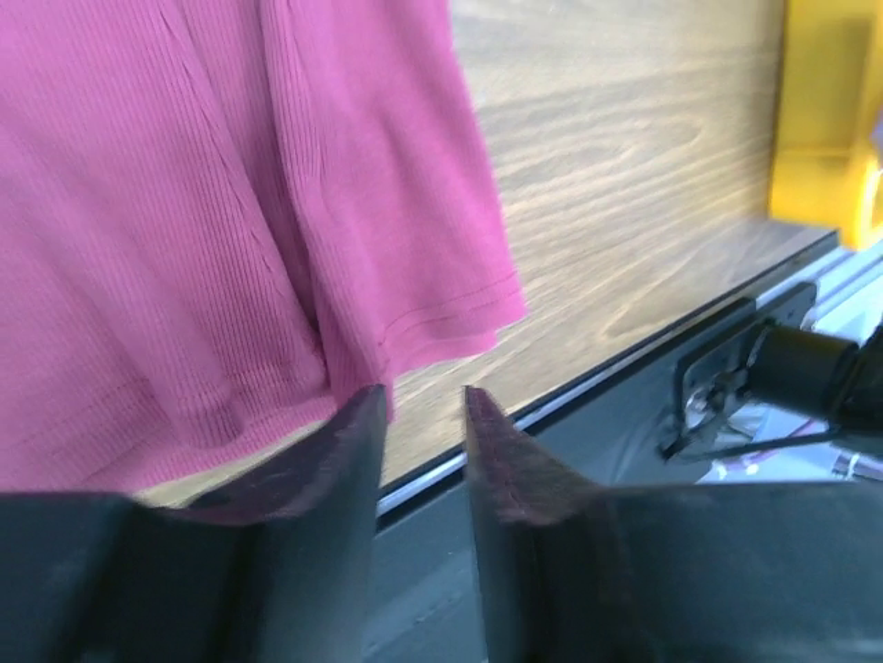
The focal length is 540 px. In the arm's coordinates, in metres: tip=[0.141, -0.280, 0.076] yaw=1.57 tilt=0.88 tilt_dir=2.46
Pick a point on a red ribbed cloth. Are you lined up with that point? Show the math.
Red ribbed cloth: pixel (253, 231)
Where the gripper would land if lowered vertically: (351, 363)
Gap right in the picture ~ -0.026 m
Gap up in the picture ~ 0.044 m
Picture right, in the arm's axes = (cos(yaw), sin(yaw)) = (cos(1.57), sin(1.57)) = (0.001, 1.000)
Picture up, in the arm's axes = (-sin(yaw), cos(yaw)) = (-1.000, 0.001)
Move = gap right * picture right + gap up * picture up = -0.026 * (0.001, 1.000) + 0.044 * (-1.000, 0.001) = (-0.044, -0.026) m
Goal = tip + move = (0.141, -0.280) + (-0.044, -0.026) = (0.097, -0.306) m
Distance to move = sqrt((-0.044)**2 + (-0.026)**2) = 0.051 m
Lined up (within 0.02 m)? 0.051 >= 0.02, so no
